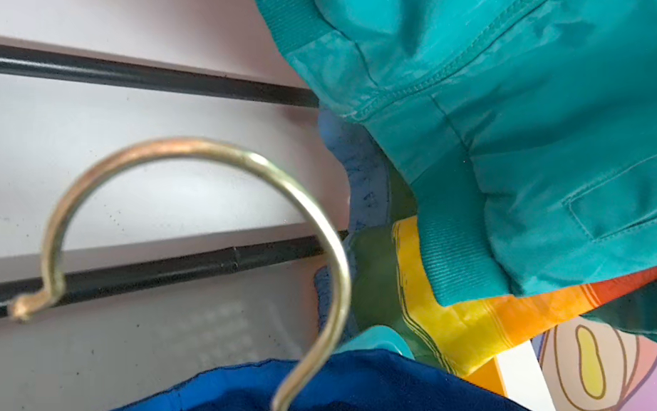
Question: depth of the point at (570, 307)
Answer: 31.6cm

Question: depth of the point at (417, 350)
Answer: 38.8cm

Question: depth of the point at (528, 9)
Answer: 24.7cm

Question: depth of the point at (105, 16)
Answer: 41.4cm

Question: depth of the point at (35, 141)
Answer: 32.6cm

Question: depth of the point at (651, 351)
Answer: 70.1cm

